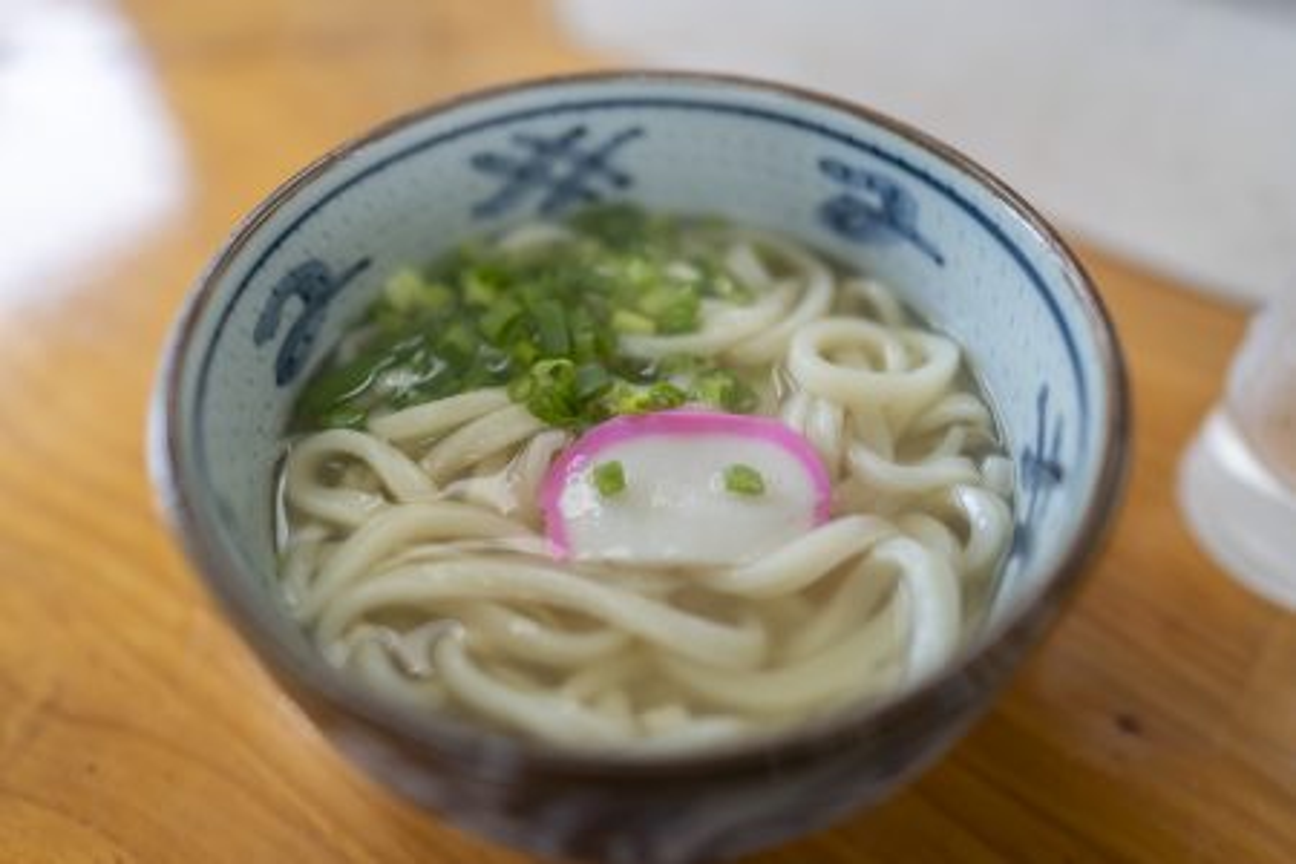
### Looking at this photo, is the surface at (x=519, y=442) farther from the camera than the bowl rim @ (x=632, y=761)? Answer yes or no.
Yes

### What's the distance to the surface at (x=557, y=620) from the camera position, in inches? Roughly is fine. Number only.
16

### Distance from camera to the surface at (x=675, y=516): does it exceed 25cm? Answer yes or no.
Yes

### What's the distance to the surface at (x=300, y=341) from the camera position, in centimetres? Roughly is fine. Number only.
44

